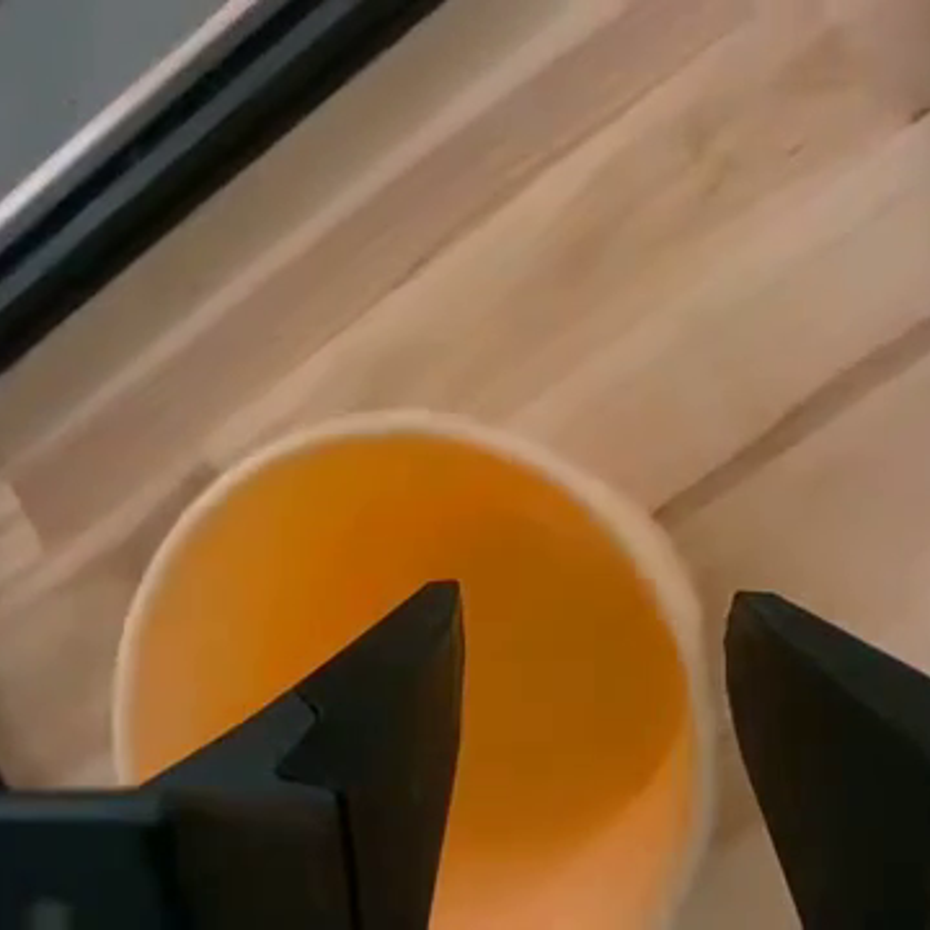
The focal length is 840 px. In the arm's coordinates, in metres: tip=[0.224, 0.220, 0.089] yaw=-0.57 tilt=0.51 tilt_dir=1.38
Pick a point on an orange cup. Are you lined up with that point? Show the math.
Orange cup: pixel (600, 711)
Spot straight below the gripper: (644, 600)
Gap right in the image ≈ -0.012 m
Gap up in the image ≈ -0.028 m
Image right, in the arm's axes = (cos(yaw), sin(yaw)) = (cos(-0.57), sin(-0.57)) = (0.842, -0.540)
Image up, in the arm's axes = (-sin(yaw), cos(yaw)) = (0.540, 0.842)
Move = gap right × image right + gap up × image up = -0.012 × (0.842, -0.540) + (-0.028) × (0.540, 0.842) = (-0.025, -0.017) m
New position = tip + move = (0.224, 0.220) + (-0.025, -0.017) = (0.199, 0.203) m
Distance to move = √((-0.025)² + (-0.017)²) = 0.030 m
Lined up (within 0.02 m)? 0.030 ≥ 0.02, so no
